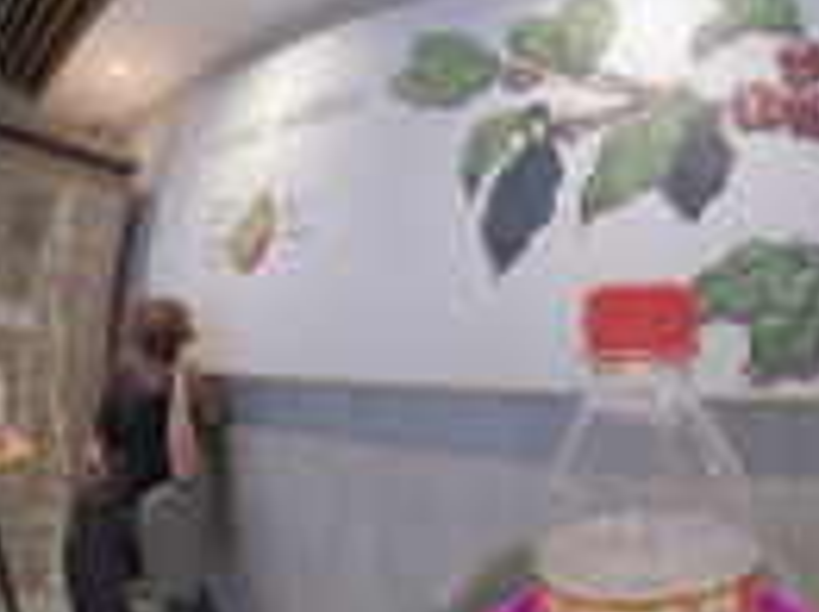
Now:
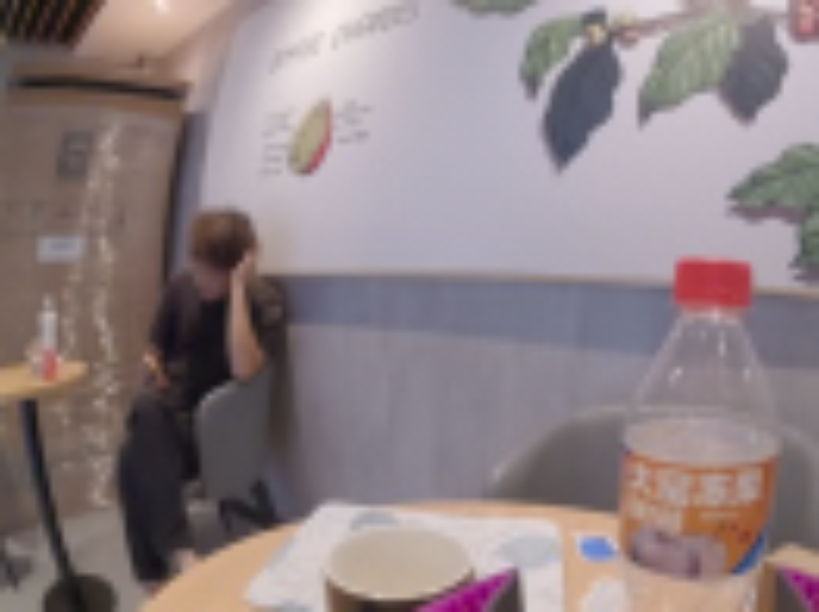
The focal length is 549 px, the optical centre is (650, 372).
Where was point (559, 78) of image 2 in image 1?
[498, 177]
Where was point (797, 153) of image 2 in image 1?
[745, 250]
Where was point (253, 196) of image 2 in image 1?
[193, 288]
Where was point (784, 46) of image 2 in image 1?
[730, 137]
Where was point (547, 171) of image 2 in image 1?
[486, 276]
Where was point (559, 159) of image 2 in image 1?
[498, 263]
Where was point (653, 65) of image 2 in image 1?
[596, 161]
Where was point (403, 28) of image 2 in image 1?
[346, 118]
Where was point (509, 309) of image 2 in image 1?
[450, 421]
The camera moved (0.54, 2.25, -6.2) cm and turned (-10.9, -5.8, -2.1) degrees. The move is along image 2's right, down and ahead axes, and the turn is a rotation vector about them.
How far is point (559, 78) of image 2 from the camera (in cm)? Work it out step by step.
Match in image 1: (498, 177)
Lens distortion: too large to triangulate
Depth by eye ≈ 120.2 cm
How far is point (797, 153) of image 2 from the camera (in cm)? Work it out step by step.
Match in image 1: (745, 250)
Lens distortion: too large to triangulate
Depth by eye ≈ 111.5 cm
